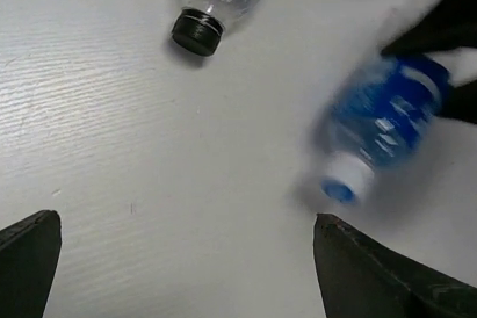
**Is the blue-labelled bottle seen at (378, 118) skinnier than 30 mm? Reply YES or NO.**
NO

**Picture the camera frozen in place: which way must the blue-labelled bottle move to reach the horizontal centre of the image?**
left

